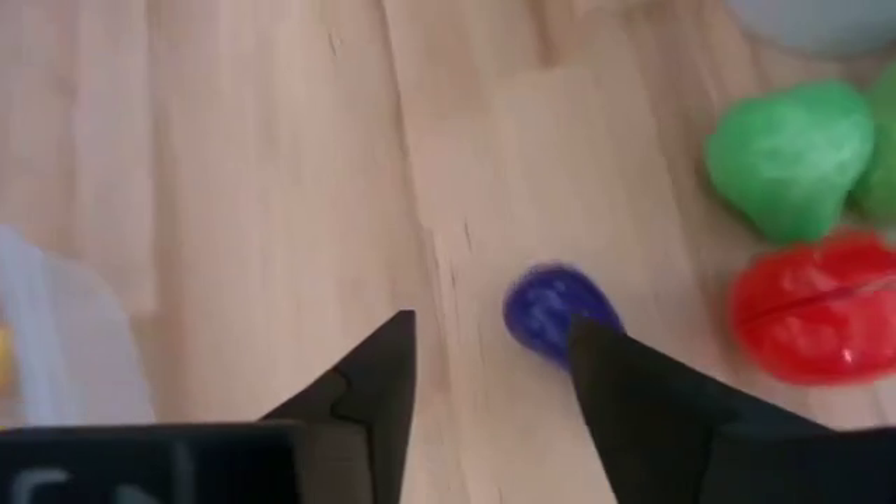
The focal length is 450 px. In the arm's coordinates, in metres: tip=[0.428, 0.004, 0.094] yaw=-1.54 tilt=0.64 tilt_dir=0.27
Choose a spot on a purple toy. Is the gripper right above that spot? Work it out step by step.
Purple toy: at (556, 311)
Going straight down, the gripper lands at: (504, 353)
Error right in the image ≈ 0.020 m
Error up in the image ≈ 0.013 m
Image right, in the arm's axes = (cos(yaw), sin(yaw)) = (cos(-1.54), sin(-1.54)) = (0.031, -1.000)
Image up, in the arm's axes = (-sin(yaw), cos(yaw)) = (1.000, 0.031)
Move = error right * image right + error up * image up = 0.020 * (0.031, -1.000) + 0.013 * (1.000, 0.031) = (0.014, -0.020) m
Target = tip + move = (0.428, 0.004) + (0.014, -0.020) = (0.442, -0.016) m
Distance to move = sqrt(0.014^2 + (-0.020)^2) = 0.024 m
Lined up (within 0.02 m)? 0.024 >= 0.02, so no
